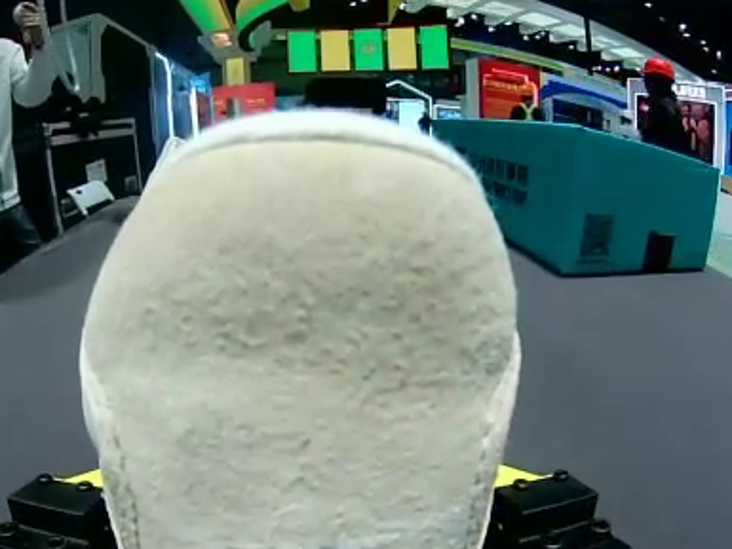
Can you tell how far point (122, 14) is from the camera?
Depth: 150.1 in.
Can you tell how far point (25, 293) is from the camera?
Depth: 11.5 in.
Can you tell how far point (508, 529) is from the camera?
Depth: 2.8 in.
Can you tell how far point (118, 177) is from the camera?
Depth: 81.9 in.
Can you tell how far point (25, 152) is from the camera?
Depth: 51.4 in.
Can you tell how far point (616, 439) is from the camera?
Depth: 6.1 in.
